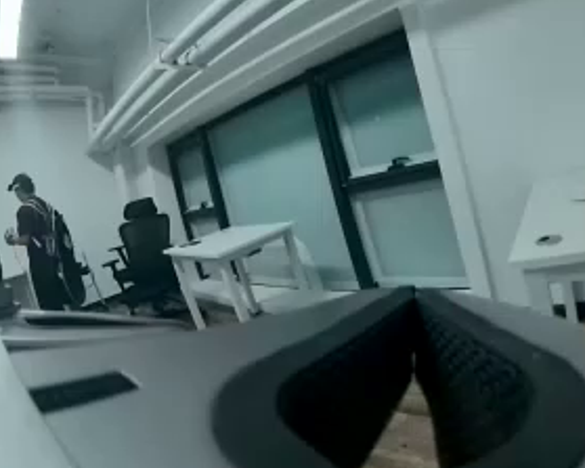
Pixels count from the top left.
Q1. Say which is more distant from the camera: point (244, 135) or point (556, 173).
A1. point (244, 135)

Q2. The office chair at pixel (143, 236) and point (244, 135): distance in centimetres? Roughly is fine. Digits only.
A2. 132

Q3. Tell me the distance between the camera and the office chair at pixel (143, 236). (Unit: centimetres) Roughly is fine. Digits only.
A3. 314

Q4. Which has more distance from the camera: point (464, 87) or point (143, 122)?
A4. point (143, 122)

